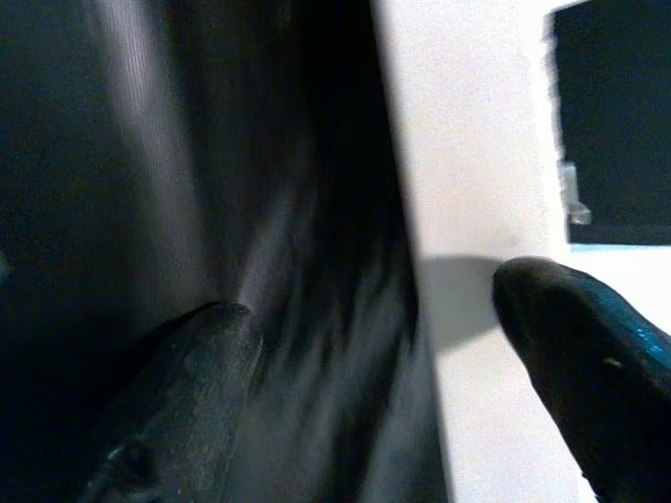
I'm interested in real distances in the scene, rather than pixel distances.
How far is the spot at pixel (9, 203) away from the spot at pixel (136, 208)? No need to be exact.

21 millimeters

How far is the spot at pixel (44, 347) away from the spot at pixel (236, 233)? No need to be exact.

46 millimeters

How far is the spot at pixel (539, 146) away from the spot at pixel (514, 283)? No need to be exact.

31 millimeters

